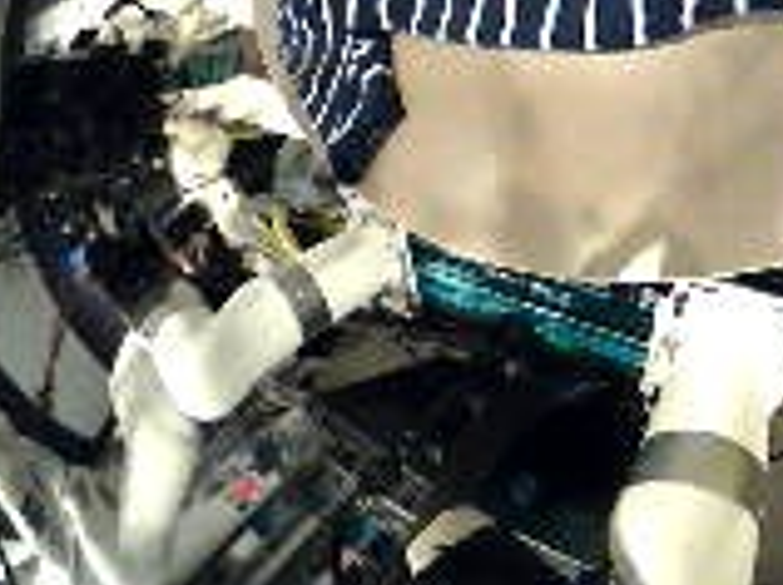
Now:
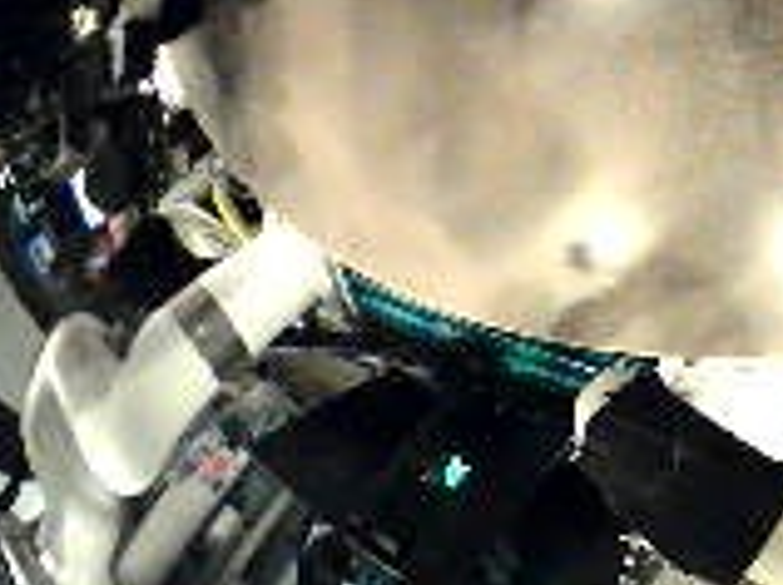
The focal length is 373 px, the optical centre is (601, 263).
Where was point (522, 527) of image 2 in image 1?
[545, 469]
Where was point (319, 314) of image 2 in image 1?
[384, 303]
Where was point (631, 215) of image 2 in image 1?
[615, 179]
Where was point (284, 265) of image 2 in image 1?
[366, 253]
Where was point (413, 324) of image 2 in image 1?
[465, 308]
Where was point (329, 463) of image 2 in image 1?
[386, 412]
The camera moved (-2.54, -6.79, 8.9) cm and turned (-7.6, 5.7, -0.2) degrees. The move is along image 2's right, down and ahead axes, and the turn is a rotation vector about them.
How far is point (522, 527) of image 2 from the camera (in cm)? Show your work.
In image 1: (545, 469)
Lens distortion: too large to triangulate
Depth ≈ 28.1 cm
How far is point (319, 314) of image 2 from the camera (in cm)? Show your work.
In image 1: (384, 303)
Lens distortion: too large to triangulate
Depth ≈ 39.6 cm
